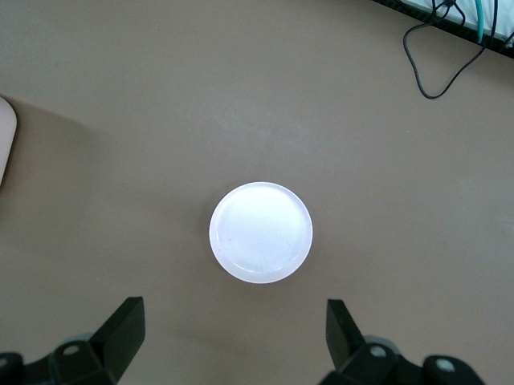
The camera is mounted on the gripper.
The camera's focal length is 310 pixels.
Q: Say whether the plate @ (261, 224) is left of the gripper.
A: no
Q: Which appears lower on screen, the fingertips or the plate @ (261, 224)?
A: the fingertips
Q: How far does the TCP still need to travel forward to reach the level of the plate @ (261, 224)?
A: about 40.0 cm
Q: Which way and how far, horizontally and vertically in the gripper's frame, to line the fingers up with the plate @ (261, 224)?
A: right: 1.9 cm, down: 4.2 cm
